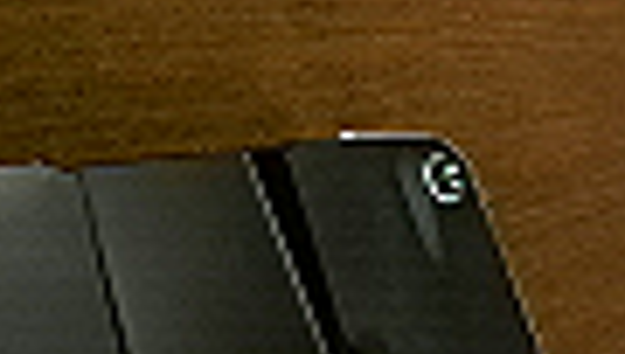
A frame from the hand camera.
**Question:** I'd like the distance from the camera to the spot at x=79, y=267. I need it in m. Round it.
**Answer:** Maybe 0.46 m.

**Question:** I'd like the distance from the camera to the spot at x=600, y=281. I need it in m. Round it.
**Answer:** Maybe 1.11 m.

**Question:** I'd like the distance from the camera to the spot at x=246, y=274. I need it in m. Round it.
**Answer:** Maybe 0.56 m.

**Question:** I'd like the distance from the camera to the spot at x=468, y=197. I need it in m. Round it.
**Answer:** Maybe 0.69 m.

**Question:** I'd like the distance from the camera to the spot at x=72, y=45. I need it in m. Round it.
**Answer:** Maybe 0.80 m.

**Question:** I'd like the distance from the camera to the spot at x=309, y=288. I need it in m. Round it.
**Answer:** Maybe 0.57 m.

**Question:** Depth reading at the spot at x=121, y=218? I need it in m. Round it.
**Answer:** 0.54 m, roughly.

